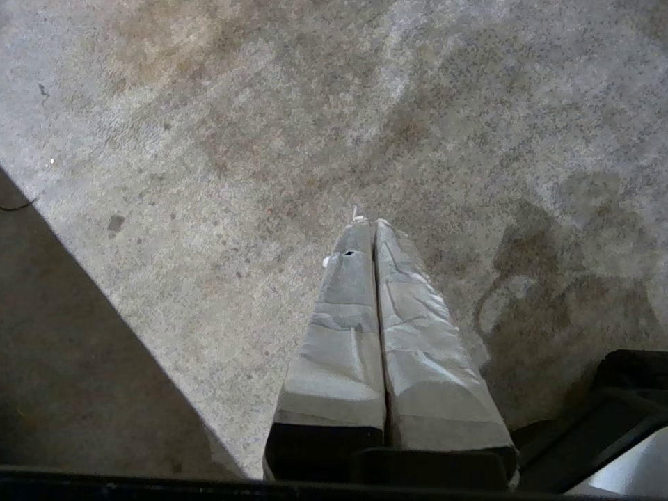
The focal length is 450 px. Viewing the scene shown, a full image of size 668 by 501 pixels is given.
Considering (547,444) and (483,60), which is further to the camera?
(483,60)

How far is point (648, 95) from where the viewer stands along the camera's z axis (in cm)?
55.2

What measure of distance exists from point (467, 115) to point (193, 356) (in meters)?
0.458

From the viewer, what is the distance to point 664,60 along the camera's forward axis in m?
0.551

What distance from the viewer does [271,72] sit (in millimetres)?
561

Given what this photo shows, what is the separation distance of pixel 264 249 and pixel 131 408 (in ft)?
0.888

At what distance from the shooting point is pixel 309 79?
1.839 feet

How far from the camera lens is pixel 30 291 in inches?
22.65

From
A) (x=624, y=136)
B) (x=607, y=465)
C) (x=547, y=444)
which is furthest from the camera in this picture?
(x=624, y=136)

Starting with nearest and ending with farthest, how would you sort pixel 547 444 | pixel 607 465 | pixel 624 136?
pixel 607 465 < pixel 547 444 < pixel 624 136

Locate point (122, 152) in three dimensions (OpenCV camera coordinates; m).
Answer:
(-0.268, -0.125, 0.568)

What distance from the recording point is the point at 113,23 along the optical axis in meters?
0.565

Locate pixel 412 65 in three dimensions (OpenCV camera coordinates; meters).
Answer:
(0.097, -0.228, 0.557)

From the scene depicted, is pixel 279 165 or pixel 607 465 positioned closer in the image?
pixel 607 465

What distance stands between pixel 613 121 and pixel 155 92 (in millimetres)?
568

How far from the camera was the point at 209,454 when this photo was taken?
1.883ft

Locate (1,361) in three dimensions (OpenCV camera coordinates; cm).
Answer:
(-43.6, 14.5, 57.8)

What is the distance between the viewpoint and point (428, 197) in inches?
22.08

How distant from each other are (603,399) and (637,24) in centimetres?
45.8

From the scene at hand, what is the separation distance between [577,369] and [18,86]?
79.4 centimetres

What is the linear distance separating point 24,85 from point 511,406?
74.0 centimetres

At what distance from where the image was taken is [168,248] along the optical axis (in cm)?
57.0

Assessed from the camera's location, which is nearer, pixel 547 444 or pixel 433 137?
pixel 547 444
